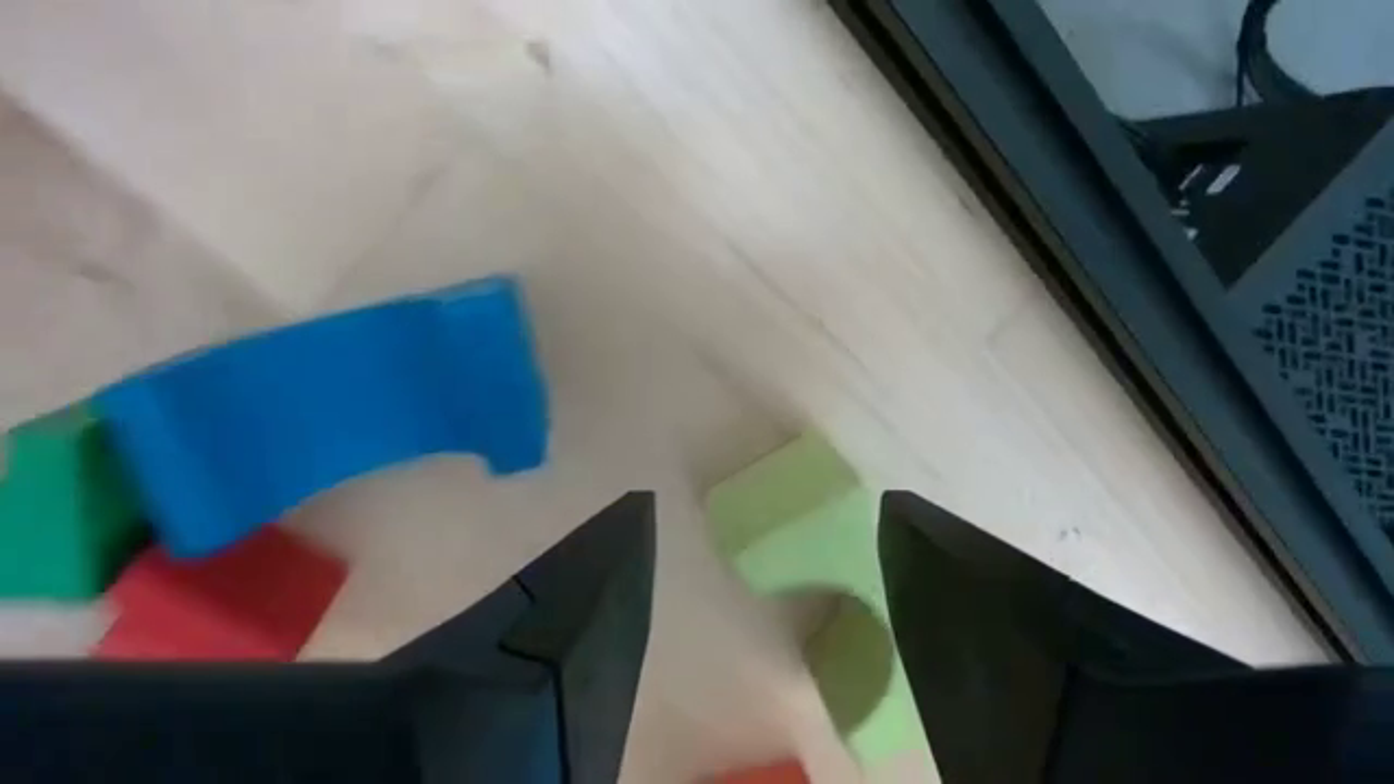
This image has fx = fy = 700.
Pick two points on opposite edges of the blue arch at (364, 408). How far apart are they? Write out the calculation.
Physical size ≈ 6.4 cm
Edges: (130, 471), (536, 363)
Size in the image = √((536 − 130)² + (471 − 363)²) = 420 px
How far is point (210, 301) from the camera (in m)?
0.126
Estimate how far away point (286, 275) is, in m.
0.127
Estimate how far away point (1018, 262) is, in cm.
14.6
